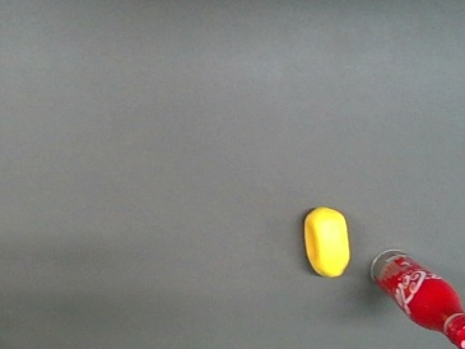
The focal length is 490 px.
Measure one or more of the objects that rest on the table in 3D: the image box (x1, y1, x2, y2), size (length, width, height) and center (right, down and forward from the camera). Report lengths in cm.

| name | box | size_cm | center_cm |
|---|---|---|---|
| yellow soap bar | [304, 206, 350, 278] | [7.5, 4.5, 4.6] | [10.5, 7.5, 57.8] |

